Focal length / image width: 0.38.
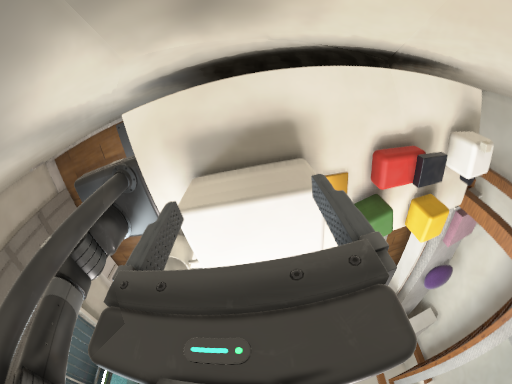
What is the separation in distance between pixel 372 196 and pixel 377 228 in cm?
9.1

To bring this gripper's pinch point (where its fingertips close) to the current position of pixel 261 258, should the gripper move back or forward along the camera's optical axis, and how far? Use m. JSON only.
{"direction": "forward", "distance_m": 0.210}

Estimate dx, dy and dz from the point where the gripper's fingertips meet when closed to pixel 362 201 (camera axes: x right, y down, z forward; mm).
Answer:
(291, 20, 306)

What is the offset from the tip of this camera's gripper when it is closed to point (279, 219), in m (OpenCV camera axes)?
(0.049, 0.040, 0.164)

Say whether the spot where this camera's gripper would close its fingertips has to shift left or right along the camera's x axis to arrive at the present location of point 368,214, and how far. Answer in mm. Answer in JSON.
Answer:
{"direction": "right", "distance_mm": 284}

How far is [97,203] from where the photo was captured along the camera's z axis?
0.322m

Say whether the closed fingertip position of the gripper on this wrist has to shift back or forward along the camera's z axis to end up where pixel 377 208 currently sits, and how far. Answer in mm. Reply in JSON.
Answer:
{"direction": "forward", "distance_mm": 261}

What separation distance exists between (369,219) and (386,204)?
0.066 meters

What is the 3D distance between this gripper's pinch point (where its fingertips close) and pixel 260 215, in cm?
16.3

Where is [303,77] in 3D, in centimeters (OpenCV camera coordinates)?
(9.3, -22.5, 32.9)

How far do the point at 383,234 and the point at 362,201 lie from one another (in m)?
0.106

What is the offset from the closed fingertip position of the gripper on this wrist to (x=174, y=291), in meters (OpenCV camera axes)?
(-0.019, 0.031, -0.094)

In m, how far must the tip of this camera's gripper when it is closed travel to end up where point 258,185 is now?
0.177

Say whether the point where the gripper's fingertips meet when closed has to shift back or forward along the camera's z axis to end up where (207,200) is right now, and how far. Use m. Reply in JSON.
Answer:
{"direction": "forward", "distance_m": 0.163}

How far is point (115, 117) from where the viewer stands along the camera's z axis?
2.909 feet

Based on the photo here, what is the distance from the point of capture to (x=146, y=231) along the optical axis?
119 mm

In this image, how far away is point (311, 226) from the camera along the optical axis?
32.9 centimetres

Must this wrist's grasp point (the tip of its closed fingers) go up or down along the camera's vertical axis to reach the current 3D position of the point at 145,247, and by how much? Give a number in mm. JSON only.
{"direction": "down", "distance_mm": 29}

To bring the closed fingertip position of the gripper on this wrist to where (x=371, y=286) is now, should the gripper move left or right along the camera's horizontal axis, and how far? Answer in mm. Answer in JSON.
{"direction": "right", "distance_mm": 47}

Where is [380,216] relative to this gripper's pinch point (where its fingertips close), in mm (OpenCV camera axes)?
(308, 53, 242)
